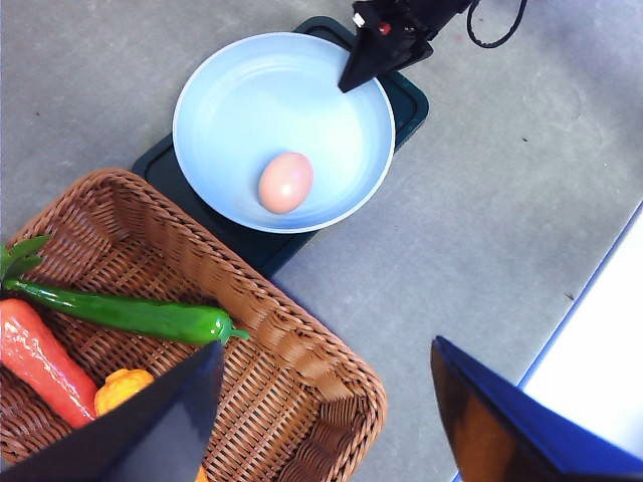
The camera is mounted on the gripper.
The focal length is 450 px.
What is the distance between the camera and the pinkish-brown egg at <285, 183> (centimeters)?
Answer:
It's about 39.4 cm away.
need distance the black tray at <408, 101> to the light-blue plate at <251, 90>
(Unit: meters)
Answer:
Estimated: 0.160 m.
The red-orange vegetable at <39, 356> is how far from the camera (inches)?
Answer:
About 12.8 in.
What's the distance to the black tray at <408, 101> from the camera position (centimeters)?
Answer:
47.3 cm or so.
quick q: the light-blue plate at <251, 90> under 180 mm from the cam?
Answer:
no
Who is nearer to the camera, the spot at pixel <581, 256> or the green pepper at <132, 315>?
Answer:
The green pepper at <132, 315>, by the look of it.
